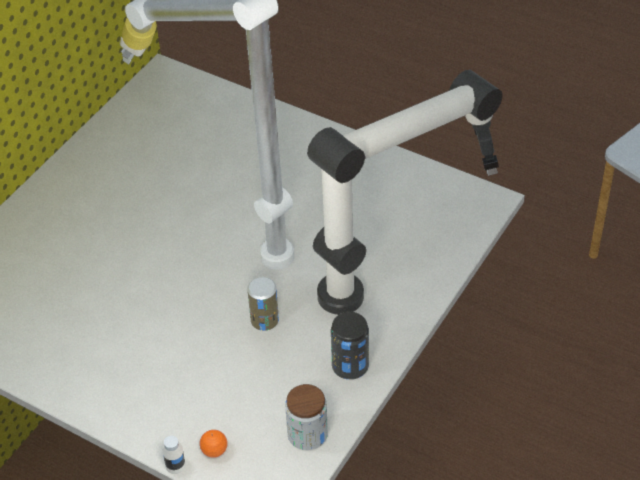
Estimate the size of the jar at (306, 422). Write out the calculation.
Physical size ≈ 14.6 cm
Opposite edges: (304, 384), (308, 449)
Size in pixels = √((308 - 304)² + (449 - 384)²) = 65 px
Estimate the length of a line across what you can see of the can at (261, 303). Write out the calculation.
Physical size ≈ 6.4 cm
Opposite edges: (249, 305), (277, 302)
Size in pixels = √((277 - 249)² + (305 - 302)²) = 28 px
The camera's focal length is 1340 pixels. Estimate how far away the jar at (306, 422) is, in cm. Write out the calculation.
Depth = focal length · physical size / size in pixels = 1340 · 14.6 / 65 = 301.0 cm
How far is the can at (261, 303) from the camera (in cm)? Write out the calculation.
Depth = focal length · physical size / size in pixels = 1340 · 6.4 / 28 = 306.3 cm
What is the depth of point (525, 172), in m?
4.644
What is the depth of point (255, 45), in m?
2.752
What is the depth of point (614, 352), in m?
4.110
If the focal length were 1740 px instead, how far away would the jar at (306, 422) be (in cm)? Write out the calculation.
Depth = focal length · physical size / size in pixels = 1740 · 14.6 / 65 = 390.8 cm
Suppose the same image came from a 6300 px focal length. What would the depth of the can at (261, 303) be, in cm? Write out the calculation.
Depth = focal length · physical size / size in pixels = 6300 · 6.4 / 28 = 1440.0 cm
